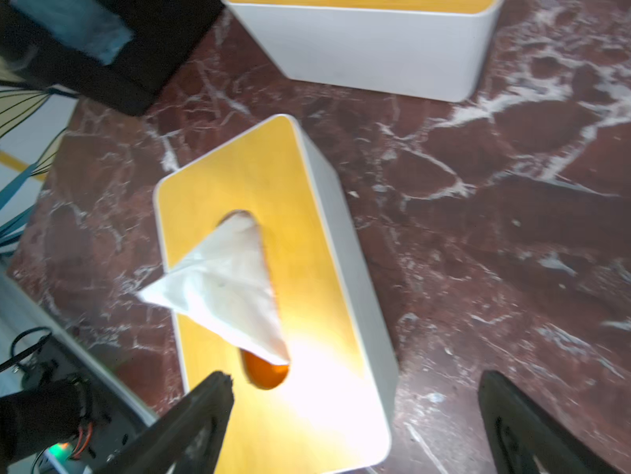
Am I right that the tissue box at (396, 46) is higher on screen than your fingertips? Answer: Yes.
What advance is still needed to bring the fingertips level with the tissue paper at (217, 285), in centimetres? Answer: 6.1 centimetres.
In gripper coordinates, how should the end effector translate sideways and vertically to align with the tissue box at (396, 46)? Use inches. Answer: Right 1.3 inches; up 4.6 inches.
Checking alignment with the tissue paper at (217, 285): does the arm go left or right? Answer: Left.
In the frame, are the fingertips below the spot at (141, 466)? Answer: No.
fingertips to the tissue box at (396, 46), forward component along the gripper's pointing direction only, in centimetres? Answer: 17.9 centimetres.
